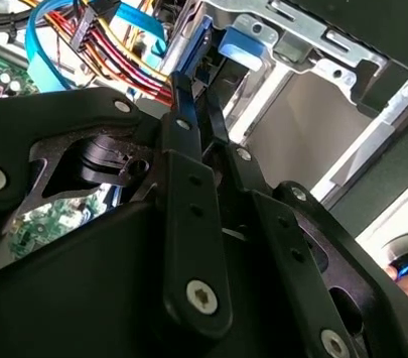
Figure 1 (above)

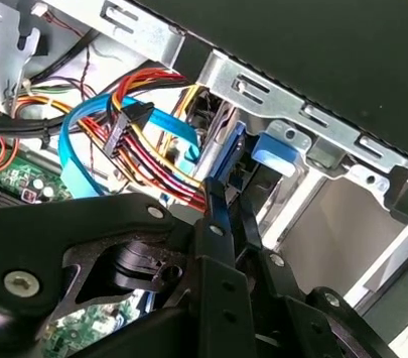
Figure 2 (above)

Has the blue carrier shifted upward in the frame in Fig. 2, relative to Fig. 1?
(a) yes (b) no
b

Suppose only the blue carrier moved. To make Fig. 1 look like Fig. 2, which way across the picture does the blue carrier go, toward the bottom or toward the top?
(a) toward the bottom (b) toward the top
a

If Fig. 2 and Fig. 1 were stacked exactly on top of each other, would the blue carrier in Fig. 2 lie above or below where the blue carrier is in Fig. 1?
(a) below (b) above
a

